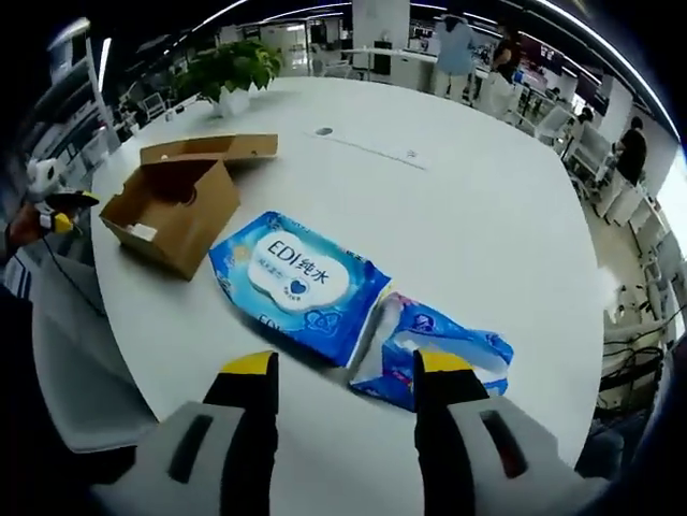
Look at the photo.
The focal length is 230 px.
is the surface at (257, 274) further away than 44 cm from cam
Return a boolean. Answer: false
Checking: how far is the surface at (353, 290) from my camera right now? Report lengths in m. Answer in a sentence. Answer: The surface at (353, 290) lies at roughly 0.207 m from the camera.
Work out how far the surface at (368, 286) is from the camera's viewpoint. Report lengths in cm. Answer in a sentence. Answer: In this image, the depth of the surface at (368, 286) is roughly 20.9 cm.
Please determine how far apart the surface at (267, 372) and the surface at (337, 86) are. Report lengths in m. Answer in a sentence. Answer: A string stretched from the surface at (267, 372) to the surface at (337, 86) would measure 0.983 m.
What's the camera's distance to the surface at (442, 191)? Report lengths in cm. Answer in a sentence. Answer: The estimated depth of the surface at (442, 191) from the camera is 34.2 cm.
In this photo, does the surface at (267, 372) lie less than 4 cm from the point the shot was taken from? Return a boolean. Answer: false
